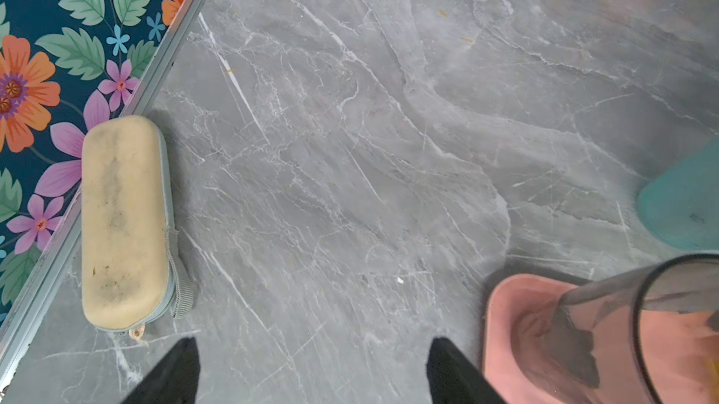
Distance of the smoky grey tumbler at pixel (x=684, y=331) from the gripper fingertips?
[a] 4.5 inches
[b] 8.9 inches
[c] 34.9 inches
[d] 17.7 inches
[b] 8.9 inches
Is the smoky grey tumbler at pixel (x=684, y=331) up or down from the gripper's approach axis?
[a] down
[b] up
[a] down
